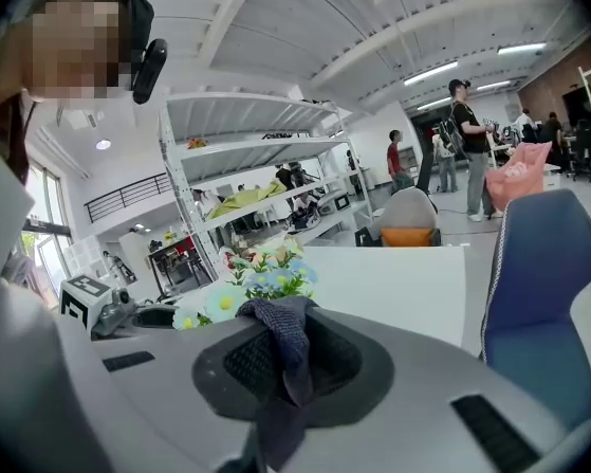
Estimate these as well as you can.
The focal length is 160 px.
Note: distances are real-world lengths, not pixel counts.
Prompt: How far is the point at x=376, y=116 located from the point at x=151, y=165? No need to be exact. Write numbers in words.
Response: eight hundred sixty-four centimetres

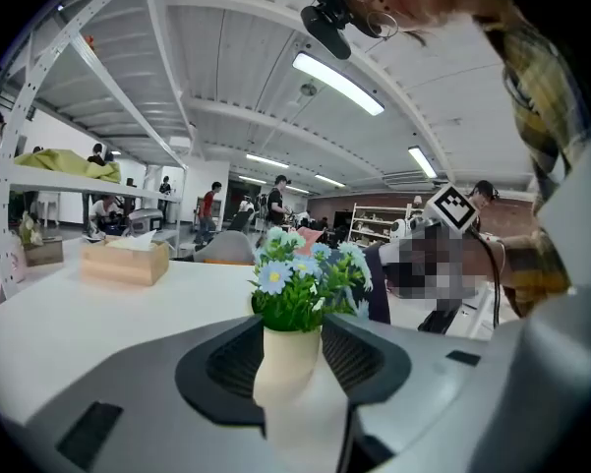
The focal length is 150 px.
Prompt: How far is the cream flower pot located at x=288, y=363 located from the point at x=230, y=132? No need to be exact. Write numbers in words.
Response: four hundred thirty-seven centimetres

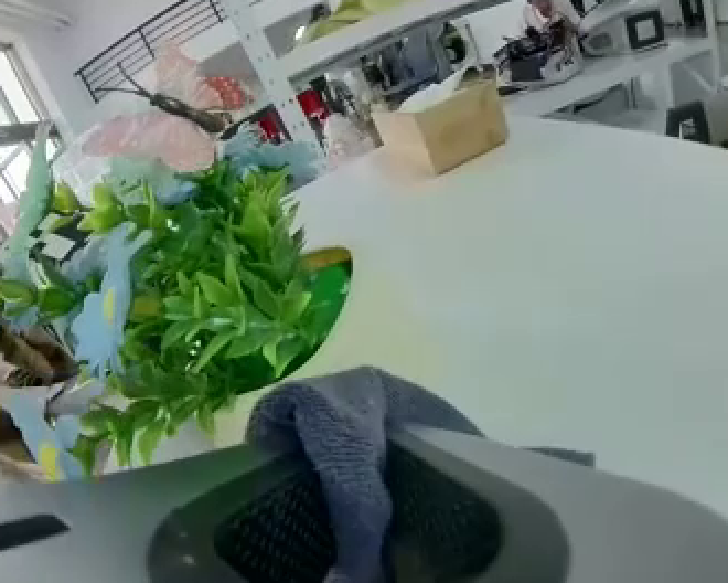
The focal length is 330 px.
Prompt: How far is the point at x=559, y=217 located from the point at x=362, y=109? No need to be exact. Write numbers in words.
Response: ninety-five centimetres

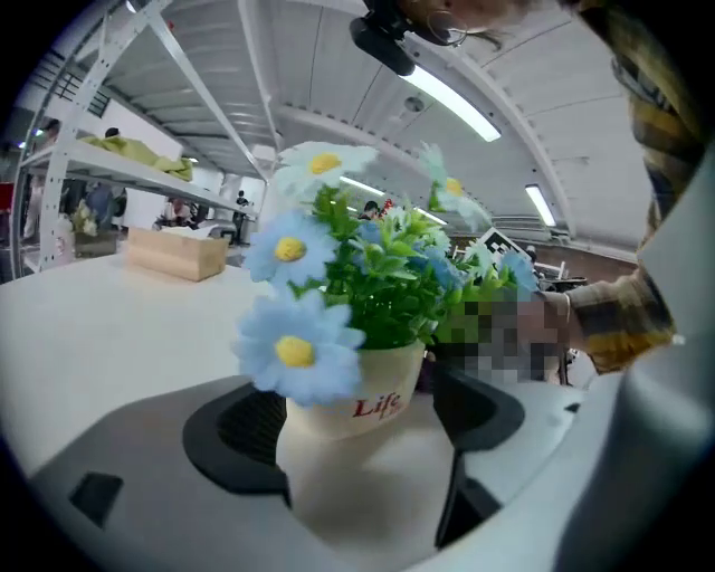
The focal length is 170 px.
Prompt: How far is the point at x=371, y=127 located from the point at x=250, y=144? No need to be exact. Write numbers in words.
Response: one hundred eighty-three centimetres

